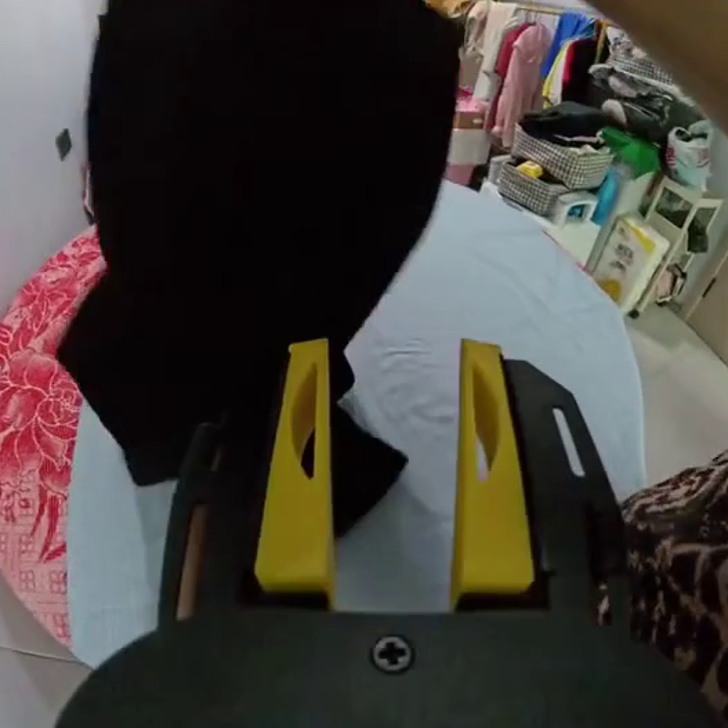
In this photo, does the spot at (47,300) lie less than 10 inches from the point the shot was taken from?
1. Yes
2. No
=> 2
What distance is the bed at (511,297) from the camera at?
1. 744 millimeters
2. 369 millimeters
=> 1
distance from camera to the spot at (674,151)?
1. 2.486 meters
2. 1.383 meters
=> 2
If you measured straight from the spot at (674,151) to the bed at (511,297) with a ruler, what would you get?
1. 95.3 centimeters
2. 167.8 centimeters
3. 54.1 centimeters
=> 2
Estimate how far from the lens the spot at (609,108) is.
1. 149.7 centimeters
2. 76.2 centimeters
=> 1
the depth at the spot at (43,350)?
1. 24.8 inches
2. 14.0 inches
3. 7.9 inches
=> 1
